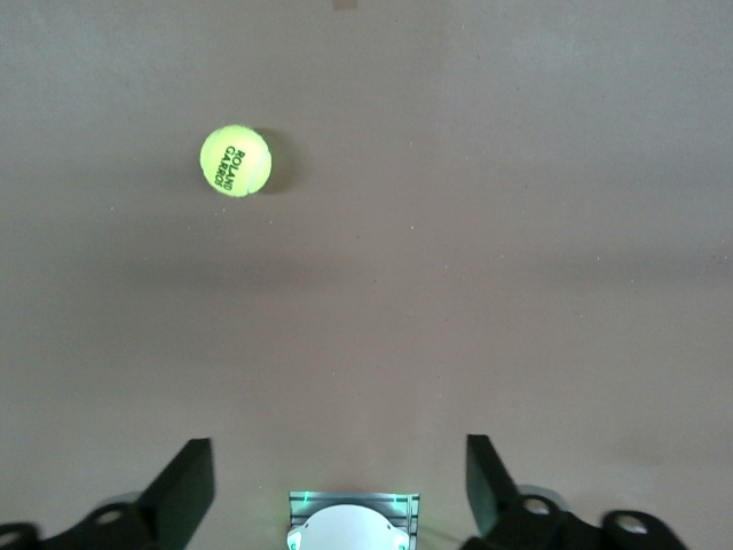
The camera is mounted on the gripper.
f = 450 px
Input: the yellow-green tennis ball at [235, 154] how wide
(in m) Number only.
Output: 0.07
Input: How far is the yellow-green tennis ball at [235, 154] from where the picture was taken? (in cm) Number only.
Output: 42
